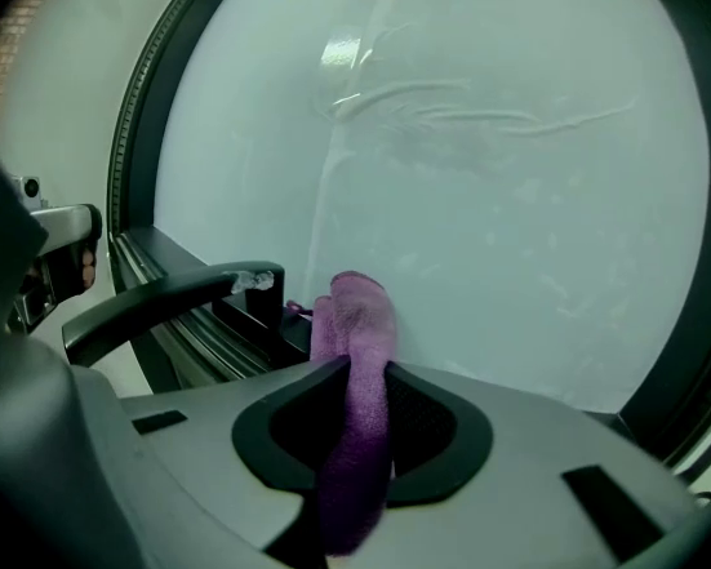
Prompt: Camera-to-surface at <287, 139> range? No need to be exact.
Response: 0.14 m

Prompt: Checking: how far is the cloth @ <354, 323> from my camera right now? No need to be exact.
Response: 0.11 m

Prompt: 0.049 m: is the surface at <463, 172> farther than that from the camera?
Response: yep

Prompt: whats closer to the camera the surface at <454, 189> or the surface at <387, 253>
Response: the surface at <454, 189>

